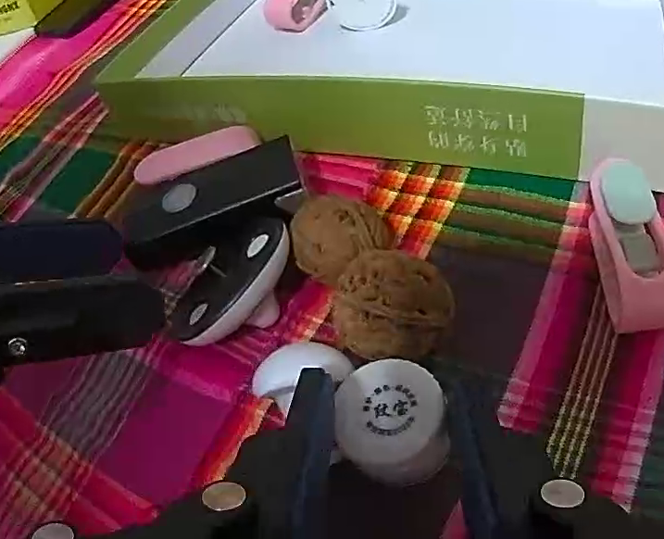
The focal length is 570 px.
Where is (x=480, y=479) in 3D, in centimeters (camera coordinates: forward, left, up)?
(8.5, -2.3, -3.4)

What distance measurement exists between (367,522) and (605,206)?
0.338 feet

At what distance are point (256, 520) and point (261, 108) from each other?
15.9cm

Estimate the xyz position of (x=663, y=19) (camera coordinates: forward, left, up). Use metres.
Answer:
(0.219, -0.156, 0.118)

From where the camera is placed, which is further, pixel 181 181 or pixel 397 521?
pixel 181 181

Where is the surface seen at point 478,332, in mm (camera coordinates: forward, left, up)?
(151, -40, -17)

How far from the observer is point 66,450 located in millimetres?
160

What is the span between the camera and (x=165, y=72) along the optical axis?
0.27 metres

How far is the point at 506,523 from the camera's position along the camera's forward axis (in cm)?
7.4

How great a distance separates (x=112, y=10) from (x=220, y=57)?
0.18 metres

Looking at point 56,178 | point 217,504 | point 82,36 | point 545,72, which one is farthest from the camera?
point 82,36

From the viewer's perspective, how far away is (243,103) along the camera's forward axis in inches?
8.06

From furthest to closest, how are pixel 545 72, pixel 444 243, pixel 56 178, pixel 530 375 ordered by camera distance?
pixel 56 178 → pixel 545 72 → pixel 444 243 → pixel 530 375

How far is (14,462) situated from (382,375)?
130mm

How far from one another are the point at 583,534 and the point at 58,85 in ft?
1.23

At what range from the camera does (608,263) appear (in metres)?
0.14

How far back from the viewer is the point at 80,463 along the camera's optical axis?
0.16m

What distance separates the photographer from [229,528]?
75 millimetres

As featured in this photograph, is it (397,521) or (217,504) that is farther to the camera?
(397,521)

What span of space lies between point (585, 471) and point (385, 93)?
0.417 feet

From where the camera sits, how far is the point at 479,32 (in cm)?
24.2

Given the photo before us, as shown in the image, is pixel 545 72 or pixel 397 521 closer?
pixel 397 521

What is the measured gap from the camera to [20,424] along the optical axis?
0.17 m
